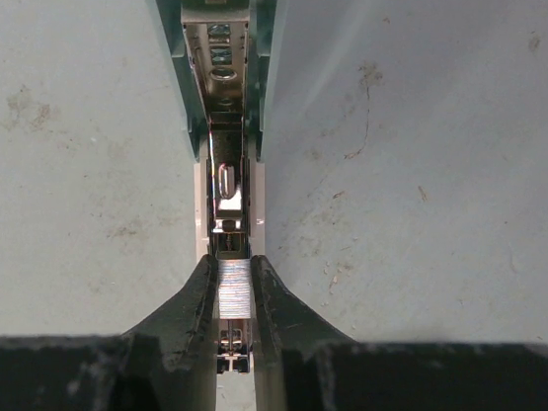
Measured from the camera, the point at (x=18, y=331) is nineteen centimetres away.
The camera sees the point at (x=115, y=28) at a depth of eighteen centimetres.
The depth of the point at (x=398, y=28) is nineteen centimetres.
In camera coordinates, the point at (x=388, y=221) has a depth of nineteen centimetres.
